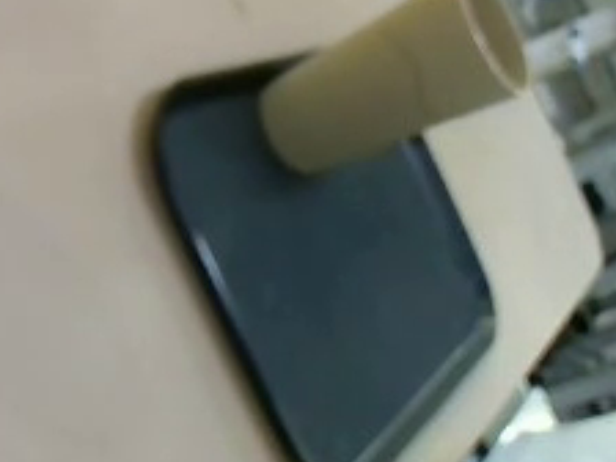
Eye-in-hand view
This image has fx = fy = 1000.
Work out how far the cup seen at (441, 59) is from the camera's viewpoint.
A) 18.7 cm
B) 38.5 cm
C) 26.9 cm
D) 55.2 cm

D

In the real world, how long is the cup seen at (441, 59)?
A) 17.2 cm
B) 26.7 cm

A

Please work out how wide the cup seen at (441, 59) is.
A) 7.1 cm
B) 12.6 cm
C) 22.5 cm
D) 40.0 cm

A

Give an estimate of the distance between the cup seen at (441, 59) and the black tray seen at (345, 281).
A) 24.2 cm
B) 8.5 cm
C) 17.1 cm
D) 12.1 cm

C

